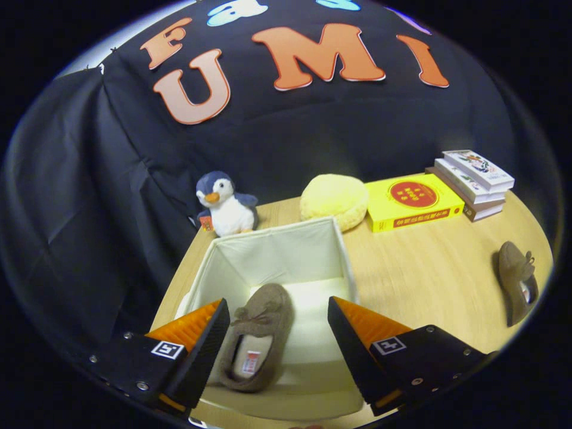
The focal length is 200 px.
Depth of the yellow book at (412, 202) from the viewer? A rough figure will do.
404 mm
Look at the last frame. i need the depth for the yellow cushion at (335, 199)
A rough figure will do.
390 mm
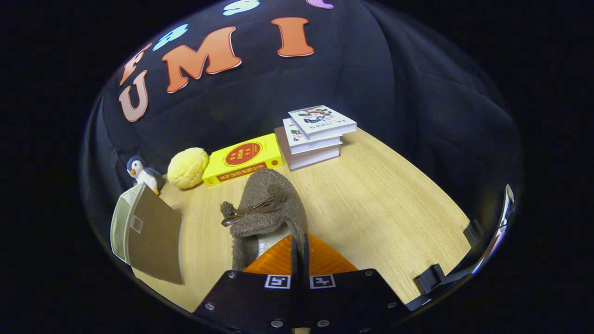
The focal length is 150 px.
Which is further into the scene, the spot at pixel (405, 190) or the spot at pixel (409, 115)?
The spot at pixel (409, 115)
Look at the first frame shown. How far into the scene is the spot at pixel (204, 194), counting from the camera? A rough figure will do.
462 mm
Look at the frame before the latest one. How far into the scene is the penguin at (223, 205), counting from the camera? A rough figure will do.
499 mm
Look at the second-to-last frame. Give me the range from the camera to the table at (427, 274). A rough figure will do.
277 mm
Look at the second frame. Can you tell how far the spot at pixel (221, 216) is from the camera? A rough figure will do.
324 mm
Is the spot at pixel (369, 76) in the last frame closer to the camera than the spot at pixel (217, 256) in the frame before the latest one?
No
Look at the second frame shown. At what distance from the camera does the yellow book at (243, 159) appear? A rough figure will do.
443 mm
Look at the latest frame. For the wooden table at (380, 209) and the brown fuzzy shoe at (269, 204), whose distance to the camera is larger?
The wooden table
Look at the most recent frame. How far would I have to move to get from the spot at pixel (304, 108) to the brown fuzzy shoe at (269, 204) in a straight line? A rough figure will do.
618 mm
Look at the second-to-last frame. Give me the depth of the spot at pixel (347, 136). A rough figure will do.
563 mm
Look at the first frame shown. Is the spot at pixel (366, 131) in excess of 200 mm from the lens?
Yes
